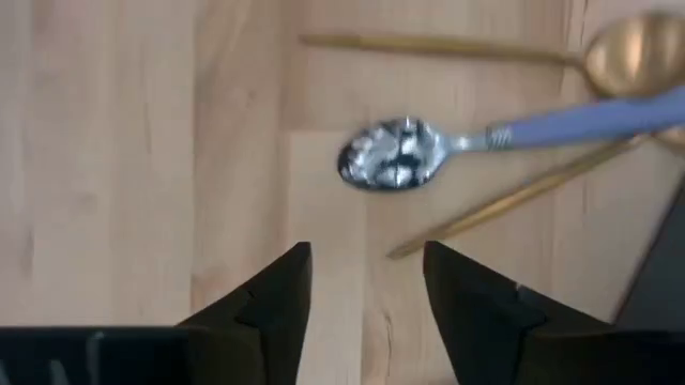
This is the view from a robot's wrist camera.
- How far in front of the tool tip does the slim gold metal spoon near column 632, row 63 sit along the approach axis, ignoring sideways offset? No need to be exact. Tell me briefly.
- The slim gold metal spoon near column 632, row 63: 7 centimetres.
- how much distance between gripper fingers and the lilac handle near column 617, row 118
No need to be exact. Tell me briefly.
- Estimated at 14 centimetres.
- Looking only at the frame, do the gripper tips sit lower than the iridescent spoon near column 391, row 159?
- Yes.
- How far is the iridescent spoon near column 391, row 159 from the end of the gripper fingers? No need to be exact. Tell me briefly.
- It measures 7 centimetres.
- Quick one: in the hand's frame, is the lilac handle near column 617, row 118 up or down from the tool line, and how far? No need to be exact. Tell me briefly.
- Go 3 centimetres up.
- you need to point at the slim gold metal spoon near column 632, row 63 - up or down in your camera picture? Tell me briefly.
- Go up.
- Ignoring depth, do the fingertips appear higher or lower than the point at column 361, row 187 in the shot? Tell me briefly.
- In the shot, the fingertips appear lower than the point at column 361, row 187.
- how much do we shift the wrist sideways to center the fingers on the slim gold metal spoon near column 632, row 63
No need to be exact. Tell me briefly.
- Around 12 centimetres to the right.
